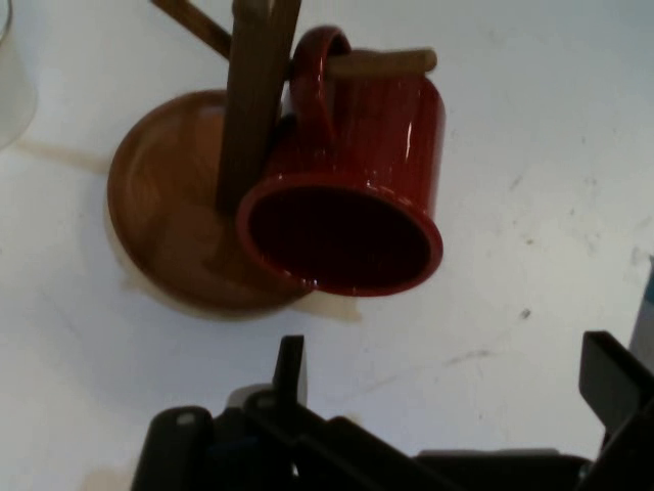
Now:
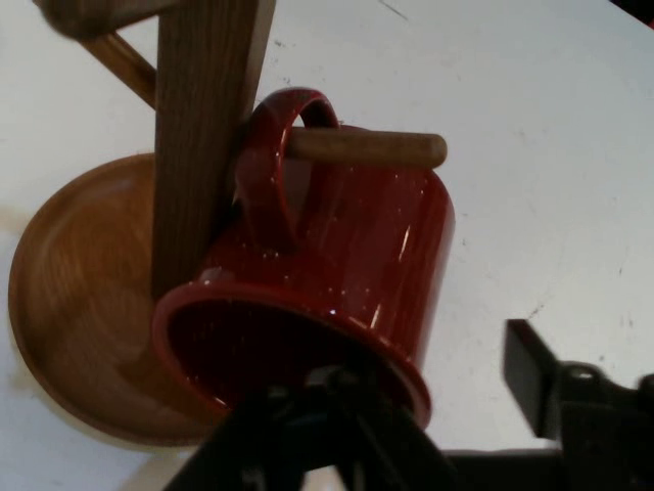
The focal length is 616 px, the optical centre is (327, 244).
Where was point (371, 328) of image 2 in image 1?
[397, 193]
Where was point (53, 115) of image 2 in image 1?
[104, 72]
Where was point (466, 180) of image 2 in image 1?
[450, 83]
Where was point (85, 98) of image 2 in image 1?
[126, 54]
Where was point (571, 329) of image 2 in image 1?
[546, 194]
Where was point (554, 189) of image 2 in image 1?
[524, 81]
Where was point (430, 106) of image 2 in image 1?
[412, 22]
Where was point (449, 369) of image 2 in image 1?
[451, 236]
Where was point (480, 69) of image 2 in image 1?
out of view
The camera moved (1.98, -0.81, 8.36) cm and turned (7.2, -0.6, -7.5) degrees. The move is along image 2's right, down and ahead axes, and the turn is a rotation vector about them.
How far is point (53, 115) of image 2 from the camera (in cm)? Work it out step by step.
In image 1: (104, 72)
Lens distortion: small
Without the rotation = (104, 72) rotated by (-7.2, 0.6, 7.5) degrees = (136, 127)
Shift in x = 136 - 53 = 83 px
Pixels from centre = 136 - 327 = -191 px
Depth = (focal length · move right - pixels from centre · move ahead) / shift = (616 · 1.98 - (-191) · 8.36) / 83 = (1219.68 - (-1596.76)) / 83 = 2816.44 / 83 = 33.9 cm
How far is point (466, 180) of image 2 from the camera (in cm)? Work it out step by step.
In image 1: (450, 83)
Lens distortion: small
Without the rotation = (450, 83) rotated by (-7.2, 0.6, 7.5) degrees = (468, 180)
Shift in x = 468 - 466 = 2 px, too small to triangulate
Depth by eye ≈ 39.4 cm
